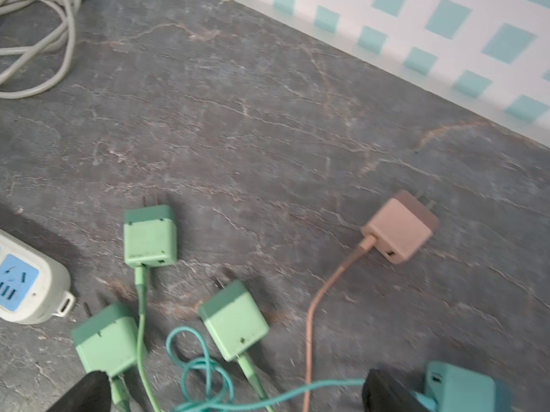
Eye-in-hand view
Turning the picture 90 degrees anticlockwise into portrait, which half would hold the teal plug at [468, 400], the top or bottom? -> Top
To grab the teal plug, should the operator jog the gripper to the left or right, as seen in the camera image? -> Right
